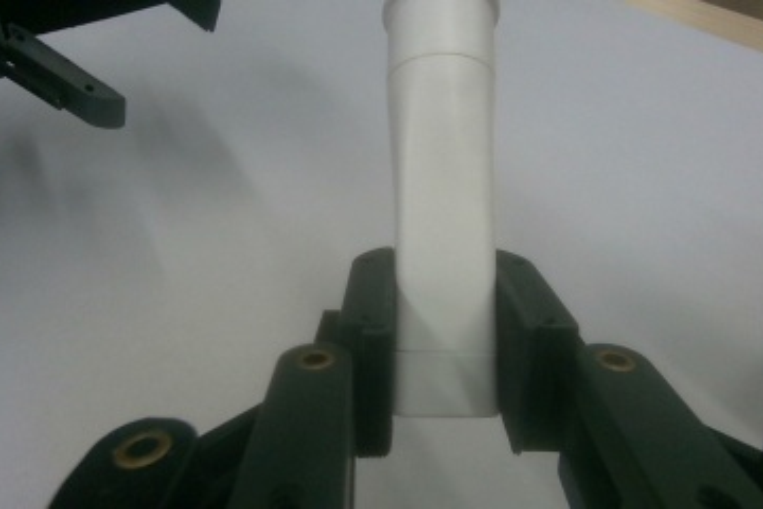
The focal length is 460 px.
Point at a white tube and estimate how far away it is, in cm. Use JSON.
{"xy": [441, 28], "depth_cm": 8.7}
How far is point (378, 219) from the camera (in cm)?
22.4
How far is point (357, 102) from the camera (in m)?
0.293
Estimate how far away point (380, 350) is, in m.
0.071
